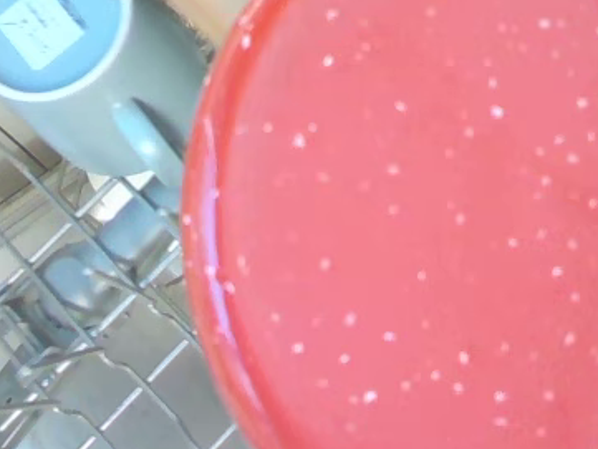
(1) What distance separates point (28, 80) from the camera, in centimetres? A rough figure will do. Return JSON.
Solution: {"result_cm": 41}
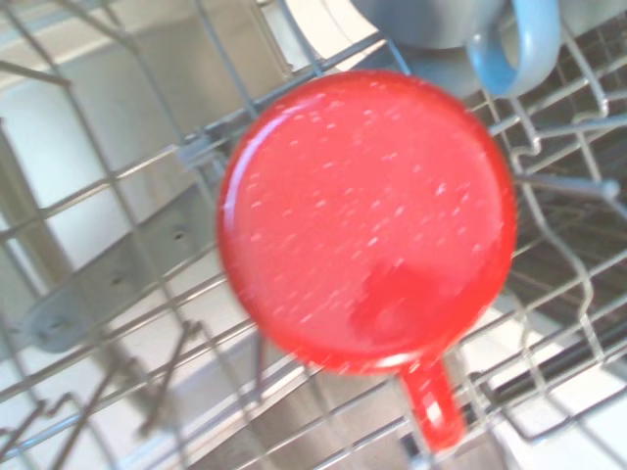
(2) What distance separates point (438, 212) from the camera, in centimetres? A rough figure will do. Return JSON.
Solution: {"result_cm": 15}
